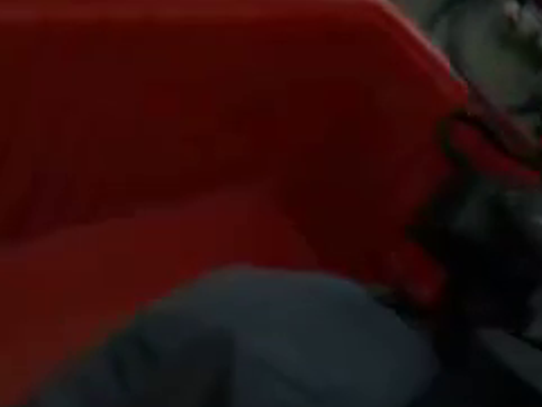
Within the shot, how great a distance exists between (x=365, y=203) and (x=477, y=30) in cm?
409.7

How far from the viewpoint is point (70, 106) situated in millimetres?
401

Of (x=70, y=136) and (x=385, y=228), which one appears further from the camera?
(x=385, y=228)

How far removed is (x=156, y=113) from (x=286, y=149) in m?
0.179

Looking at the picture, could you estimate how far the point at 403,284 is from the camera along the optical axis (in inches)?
23.55

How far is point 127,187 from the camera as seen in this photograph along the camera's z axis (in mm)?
504

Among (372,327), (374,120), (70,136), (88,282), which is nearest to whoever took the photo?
(372,327)

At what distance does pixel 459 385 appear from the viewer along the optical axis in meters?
0.321

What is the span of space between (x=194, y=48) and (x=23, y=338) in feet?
0.671

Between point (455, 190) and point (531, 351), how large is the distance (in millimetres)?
250

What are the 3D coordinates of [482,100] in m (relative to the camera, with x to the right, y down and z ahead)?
(0.157, -0.076, 0.540)

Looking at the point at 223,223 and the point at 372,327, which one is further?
the point at 223,223

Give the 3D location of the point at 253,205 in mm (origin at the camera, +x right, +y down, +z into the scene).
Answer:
(-15, 3, 634)

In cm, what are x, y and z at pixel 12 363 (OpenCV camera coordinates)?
(-15.4, 9.6, 43.4)

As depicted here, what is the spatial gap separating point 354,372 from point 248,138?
0.920ft

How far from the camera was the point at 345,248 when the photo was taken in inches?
24.80

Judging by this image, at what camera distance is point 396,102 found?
0.578 metres

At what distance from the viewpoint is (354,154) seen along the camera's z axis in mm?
608

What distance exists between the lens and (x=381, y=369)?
1.076 ft

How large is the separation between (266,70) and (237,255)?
0.511 feet

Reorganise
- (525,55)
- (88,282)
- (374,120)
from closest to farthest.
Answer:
1. (88,282)
2. (374,120)
3. (525,55)

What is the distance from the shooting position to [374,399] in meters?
0.318
